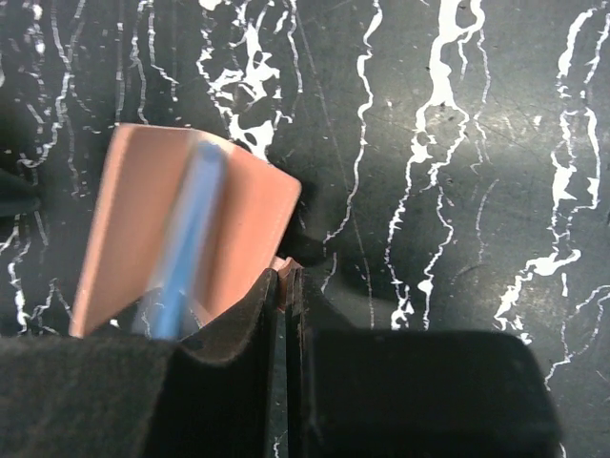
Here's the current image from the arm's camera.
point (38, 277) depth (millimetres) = 289
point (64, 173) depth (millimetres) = 263
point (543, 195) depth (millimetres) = 174
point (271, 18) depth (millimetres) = 200
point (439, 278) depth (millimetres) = 195
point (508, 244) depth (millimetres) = 182
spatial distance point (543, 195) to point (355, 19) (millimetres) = 125
